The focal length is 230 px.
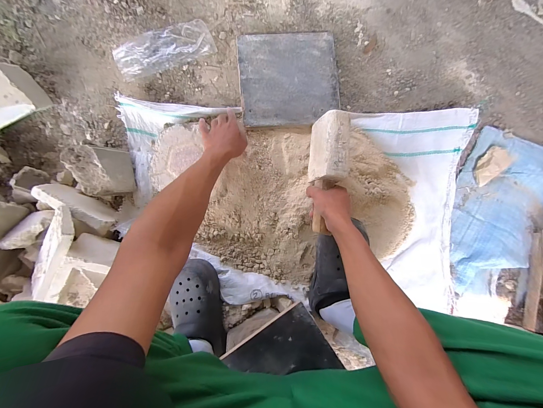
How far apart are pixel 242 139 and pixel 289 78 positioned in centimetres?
22.0

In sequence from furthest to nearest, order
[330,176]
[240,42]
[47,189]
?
[240,42] → [47,189] → [330,176]

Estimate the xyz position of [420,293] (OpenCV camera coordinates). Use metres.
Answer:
(0.367, 0.220, 0.571)

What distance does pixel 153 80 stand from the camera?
1.930ft

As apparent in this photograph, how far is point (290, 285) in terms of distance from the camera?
0.620 metres

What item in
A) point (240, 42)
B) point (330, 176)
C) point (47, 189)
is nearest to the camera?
point (330, 176)

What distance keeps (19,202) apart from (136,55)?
17.76 inches

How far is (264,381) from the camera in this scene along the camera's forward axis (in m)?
0.363

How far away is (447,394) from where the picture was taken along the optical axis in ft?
0.759

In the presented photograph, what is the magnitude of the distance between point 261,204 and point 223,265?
18.6 cm

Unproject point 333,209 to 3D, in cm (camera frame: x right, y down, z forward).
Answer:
(11.5, 1.0, 42.6)

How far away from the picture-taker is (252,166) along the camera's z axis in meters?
0.570

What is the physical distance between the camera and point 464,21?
59.7 cm

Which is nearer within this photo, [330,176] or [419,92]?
[330,176]

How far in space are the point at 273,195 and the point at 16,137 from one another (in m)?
0.671

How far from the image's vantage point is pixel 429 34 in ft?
1.969

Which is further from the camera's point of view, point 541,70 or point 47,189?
point 541,70

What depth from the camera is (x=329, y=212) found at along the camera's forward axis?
16.91 inches

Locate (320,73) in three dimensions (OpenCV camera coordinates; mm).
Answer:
(124, -326, 583)

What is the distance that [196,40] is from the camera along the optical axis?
1.929ft

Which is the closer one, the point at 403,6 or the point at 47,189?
the point at 47,189

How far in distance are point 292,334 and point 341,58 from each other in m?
0.686

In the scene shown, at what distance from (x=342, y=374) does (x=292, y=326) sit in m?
0.121
